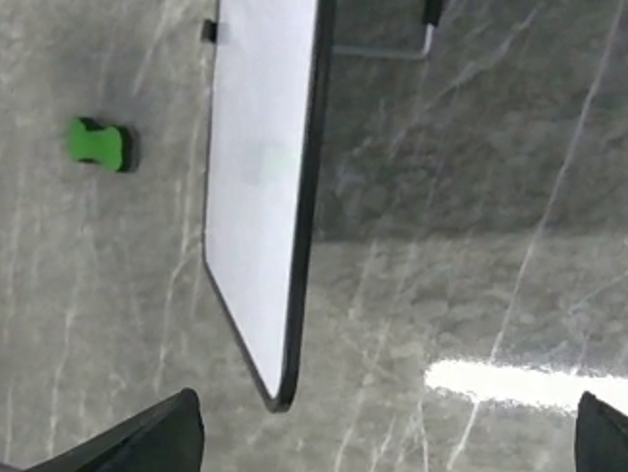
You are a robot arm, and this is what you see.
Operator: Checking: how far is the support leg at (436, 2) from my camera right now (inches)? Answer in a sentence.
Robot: The distance between the lens and the support leg at (436, 2) is 17.8 in.
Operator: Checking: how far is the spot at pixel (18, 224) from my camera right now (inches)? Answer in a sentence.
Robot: The distance between the lens and the spot at pixel (18, 224) is 30.9 in.
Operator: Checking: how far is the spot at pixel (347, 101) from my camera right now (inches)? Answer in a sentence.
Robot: The distance between the lens and the spot at pixel (347, 101) is 19.8 in.
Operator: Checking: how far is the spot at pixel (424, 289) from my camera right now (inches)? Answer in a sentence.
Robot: The distance between the lens and the spot at pixel (424, 289) is 18.5 in.
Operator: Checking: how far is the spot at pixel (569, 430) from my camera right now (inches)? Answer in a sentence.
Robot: The distance between the lens and the spot at pixel (569, 430) is 16.1 in.
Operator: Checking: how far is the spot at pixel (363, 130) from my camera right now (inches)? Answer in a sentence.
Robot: The distance between the lens and the spot at pixel (363, 130) is 19.5 in.
